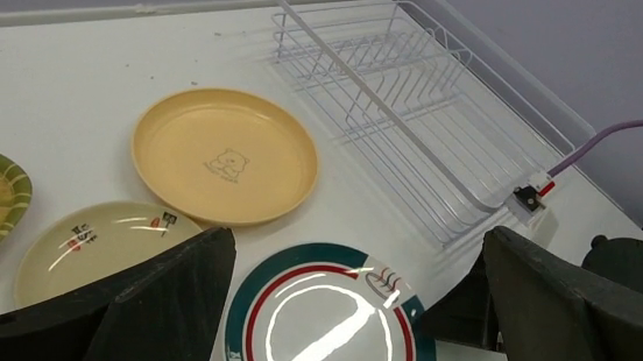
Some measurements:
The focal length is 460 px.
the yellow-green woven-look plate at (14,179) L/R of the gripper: left
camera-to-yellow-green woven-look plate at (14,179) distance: 378 mm
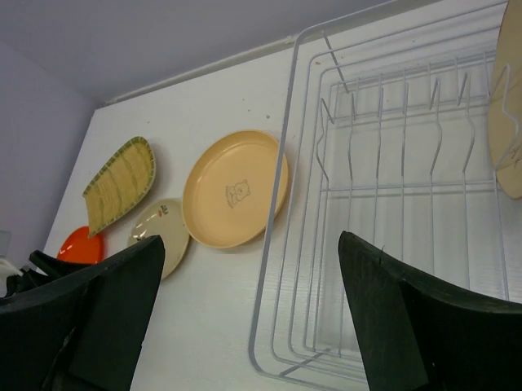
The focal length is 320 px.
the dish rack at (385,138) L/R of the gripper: right
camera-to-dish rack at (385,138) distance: 426 mm
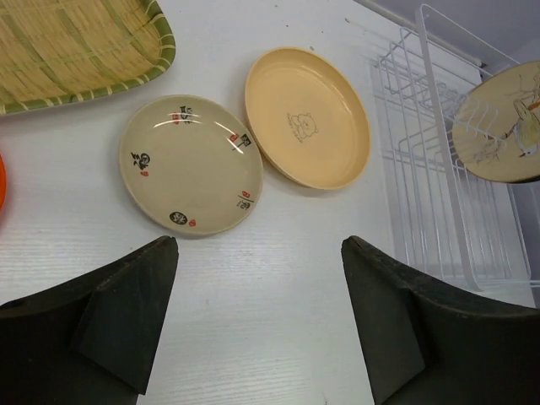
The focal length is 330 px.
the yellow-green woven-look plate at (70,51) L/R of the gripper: left
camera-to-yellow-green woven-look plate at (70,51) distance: 306 mm
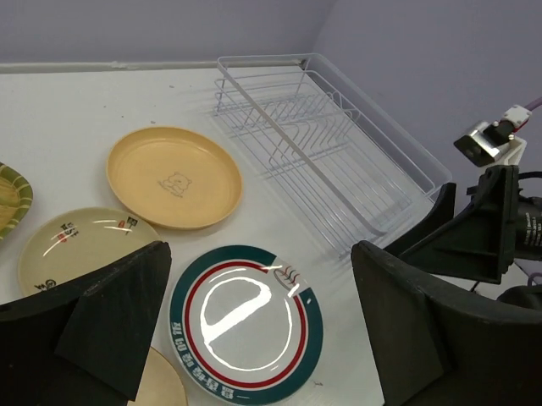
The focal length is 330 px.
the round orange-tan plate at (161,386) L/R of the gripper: left
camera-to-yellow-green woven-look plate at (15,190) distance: 371 mm
